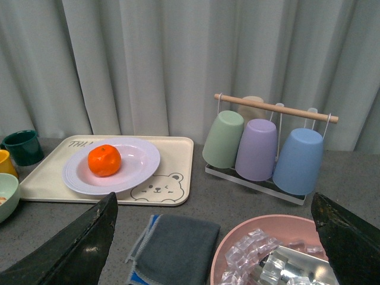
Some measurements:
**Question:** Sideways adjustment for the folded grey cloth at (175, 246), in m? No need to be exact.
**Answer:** Left by 0.03 m

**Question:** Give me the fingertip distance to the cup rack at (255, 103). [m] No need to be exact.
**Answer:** Approximately 0.44 m

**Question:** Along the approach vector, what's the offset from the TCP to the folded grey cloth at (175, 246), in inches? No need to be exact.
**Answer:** Approximately 7 in

